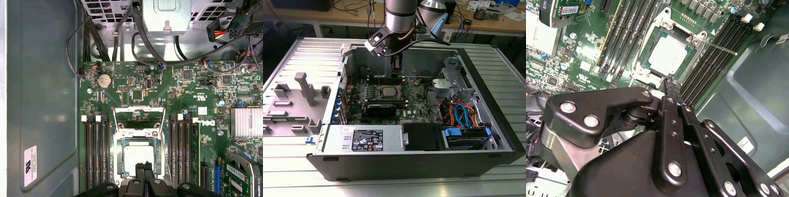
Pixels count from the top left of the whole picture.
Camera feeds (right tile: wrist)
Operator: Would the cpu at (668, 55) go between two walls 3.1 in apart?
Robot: Yep
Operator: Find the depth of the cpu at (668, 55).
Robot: About 21.8 cm.
